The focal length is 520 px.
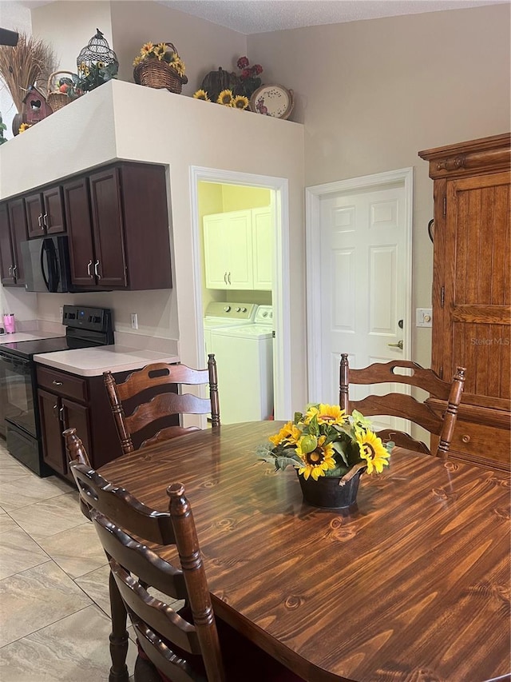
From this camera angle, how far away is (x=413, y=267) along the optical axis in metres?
3.22

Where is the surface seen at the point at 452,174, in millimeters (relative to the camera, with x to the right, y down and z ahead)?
(902, -761, 2367)

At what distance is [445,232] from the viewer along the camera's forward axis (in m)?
2.42

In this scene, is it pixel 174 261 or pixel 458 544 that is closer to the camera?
pixel 458 544

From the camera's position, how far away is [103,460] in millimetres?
3131

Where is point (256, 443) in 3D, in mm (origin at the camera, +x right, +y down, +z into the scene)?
(4, 383, 1935)

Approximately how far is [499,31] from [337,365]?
2251 millimetres

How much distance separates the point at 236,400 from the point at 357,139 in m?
2.32

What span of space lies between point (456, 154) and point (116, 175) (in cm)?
191

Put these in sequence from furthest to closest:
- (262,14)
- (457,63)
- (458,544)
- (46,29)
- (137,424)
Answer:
(46,29) > (262,14) > (457,63) > (137,424) > (458,544)

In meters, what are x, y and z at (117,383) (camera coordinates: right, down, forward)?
(-0.83, 0.26, 3.13)

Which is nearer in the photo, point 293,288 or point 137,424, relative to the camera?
point 137,424

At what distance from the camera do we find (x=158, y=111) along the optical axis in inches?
123

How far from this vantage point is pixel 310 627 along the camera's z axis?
935 mm

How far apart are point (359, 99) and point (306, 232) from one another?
96cm

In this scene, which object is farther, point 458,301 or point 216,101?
point 216,101

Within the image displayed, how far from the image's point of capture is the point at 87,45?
346cm

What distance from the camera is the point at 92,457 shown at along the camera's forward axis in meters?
3.13

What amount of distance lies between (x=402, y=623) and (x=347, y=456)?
1.55 feet

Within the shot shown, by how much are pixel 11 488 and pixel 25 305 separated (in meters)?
2.32

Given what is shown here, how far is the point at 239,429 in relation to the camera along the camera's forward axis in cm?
212

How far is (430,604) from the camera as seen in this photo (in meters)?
0.98

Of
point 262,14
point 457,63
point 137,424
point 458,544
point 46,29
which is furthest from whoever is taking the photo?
point 46,29
